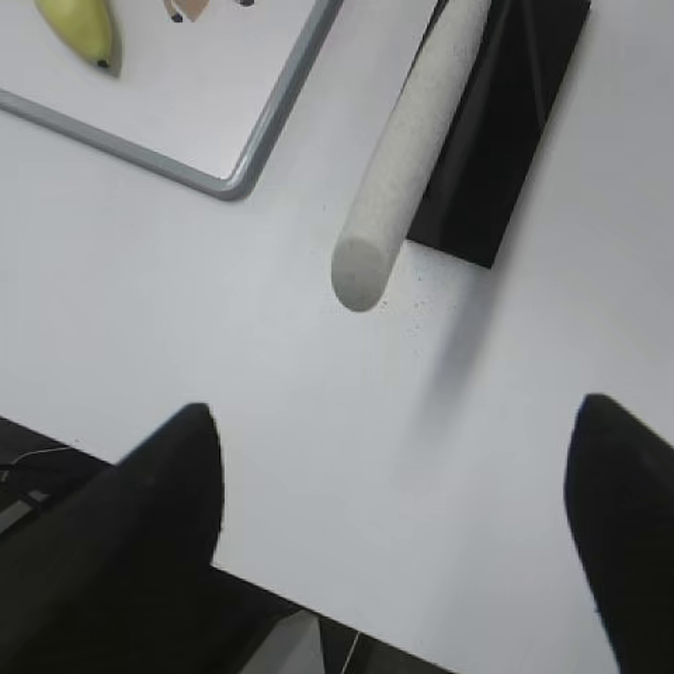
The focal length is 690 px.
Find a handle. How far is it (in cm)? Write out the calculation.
Location: (402, 164)
Edges: (381, 138), (435, 161)
Apparent size = √((435 − 381)² + (161 − 138)²) = 59 px
Actual size ≈ 1.9 cm
Distance = focal length × actual size ÷ apparent size = 690 × 1.9 ÷ 59 = 22.2 cm
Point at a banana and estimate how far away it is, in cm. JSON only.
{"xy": [80, 21], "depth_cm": 35.6}
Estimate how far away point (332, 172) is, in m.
0.371
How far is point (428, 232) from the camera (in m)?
0.340
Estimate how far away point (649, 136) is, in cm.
37.0
